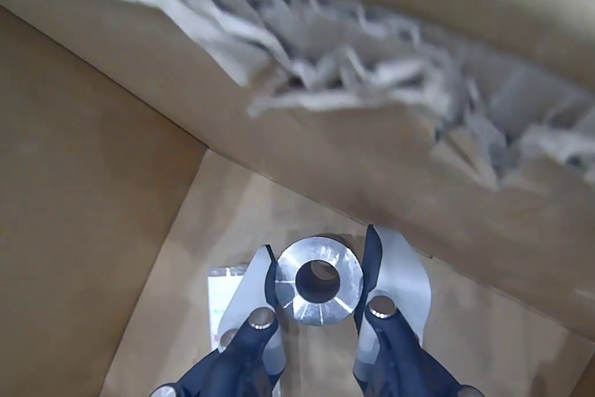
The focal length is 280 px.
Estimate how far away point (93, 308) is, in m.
0.178
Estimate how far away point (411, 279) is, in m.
0.101
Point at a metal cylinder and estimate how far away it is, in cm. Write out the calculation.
Position in the image: (318, 286)
Edge pixels: (319, 236), (319, 326)
Size in the image = 326 - 236 = 90 px
Real size ≈ 3.7 cm
Distance from the camera = focal length · real size / size in the image = 280 · 3.7 / 90 = 11.5 cm
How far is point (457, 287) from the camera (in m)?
0.179
